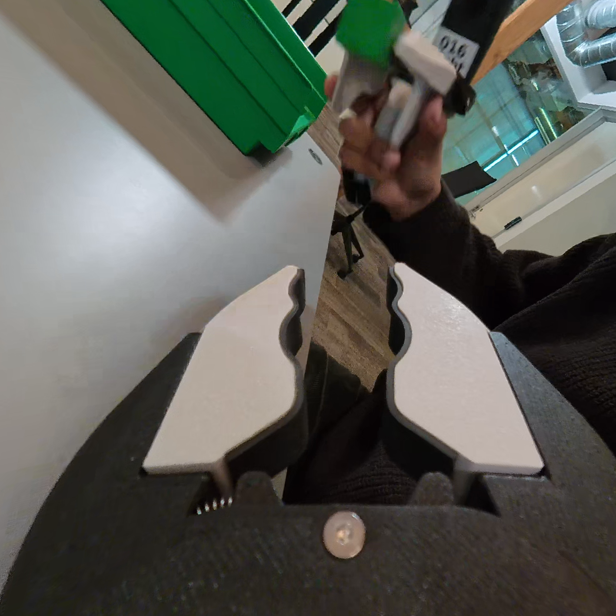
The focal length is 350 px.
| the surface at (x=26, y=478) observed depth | 5 inches. |
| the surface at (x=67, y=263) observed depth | 7 inches. |
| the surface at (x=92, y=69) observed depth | 10 inches. |
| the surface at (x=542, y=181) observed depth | 125 inches. |
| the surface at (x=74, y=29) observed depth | 11 inches. |
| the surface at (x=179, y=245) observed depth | 9 inches. |
